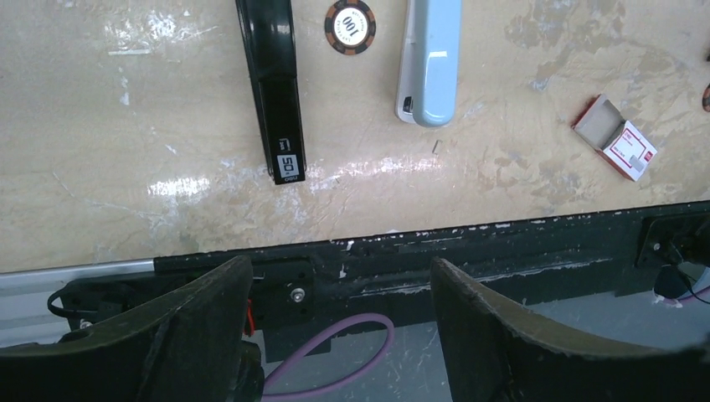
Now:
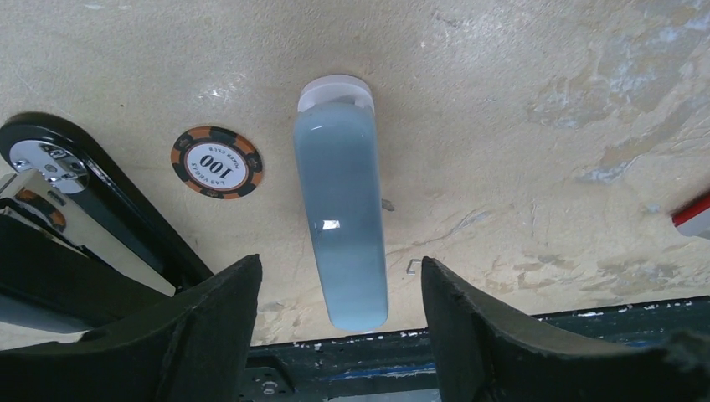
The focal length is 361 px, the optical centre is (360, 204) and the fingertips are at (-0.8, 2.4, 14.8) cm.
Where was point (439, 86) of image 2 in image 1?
[469, 7]
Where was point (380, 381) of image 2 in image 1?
[392, 298]
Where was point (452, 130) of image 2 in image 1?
[473, 35]
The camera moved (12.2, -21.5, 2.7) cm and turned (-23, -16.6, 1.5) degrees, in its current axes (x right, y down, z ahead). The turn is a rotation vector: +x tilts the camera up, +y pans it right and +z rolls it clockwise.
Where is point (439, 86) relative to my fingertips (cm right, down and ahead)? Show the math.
Same point in image 1: (469, 7)
Lens distortion: small
Corrected for the turn = (469, 7) rotated by (23, 16.6, -1.5) degrees = (679, -339)
Disparity in y = -339 − 86 = -425 px
Pixels from centre = -339 − 204 = -543 px
Depth = (focal length × move down − pixels from centre × move ahead) / disparity = (361 × (-21.5) − (-543) × 2.7) / (-425) = (-7761.5 − (-1466.1)) / (-425) = -6295.4 / (-425) = 14.8 cm
Right of the camera = (x − centre x) × depth / focal length = (439 − 360) × 14.8 / 361 = 3.2 cm
Down from the camera = (y − centre y) × depth / focal length = (86 − 204) × 14.8 / 361 = -4.8 cm
Offset = (right, down, depth) − fingertips = (3.2, -4.8, 14.8) − (-0.8, 2.4, 14.8) = (4.0, -7.2, 0.0) cm
Between the fingers? no
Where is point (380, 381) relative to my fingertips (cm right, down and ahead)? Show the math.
Same point in image 1: (392, 298)
Lens distortion: small
Corrected for the turn = (392, 298) rotated by (23, 16.6, -1.5) degrees = (503, 149)
Disparity in y = 149 − 381 = -232 px
Pixels from centre = 149 − 204 = -55 px
Depth = (focal length × move down − pixels from centre × move ahead) / disparity = (361 × (-21.5) − (-55) × 2.7) / (-232) = (-7761.5 − (-148.5)) / (-232) = -7613 / (-232) = 32.8 cm
Right of the camera = (x − centre x) × depth / focal length = (380 − 360) × 32.8 / 361 = 1.8 cm
Down from the camera = (y − centre y) × depth / focal length = (381 − 204) × 32.8 / 361 = 16.1 cm
Offset = (right, down, depth) − fingertips = (1.8, 16.1, 32.8) − (-0.8, 2.4, 14.8) = (2.6, 13.7, 18.0) cm
Between the fingers? no
